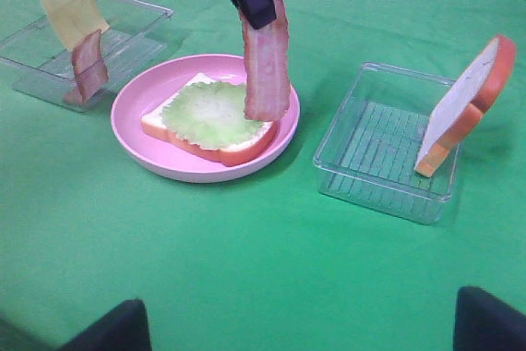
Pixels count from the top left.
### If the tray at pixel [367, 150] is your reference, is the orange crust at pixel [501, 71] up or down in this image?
up

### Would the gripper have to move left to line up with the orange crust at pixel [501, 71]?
no

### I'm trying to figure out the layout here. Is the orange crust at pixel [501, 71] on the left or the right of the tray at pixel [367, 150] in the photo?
right

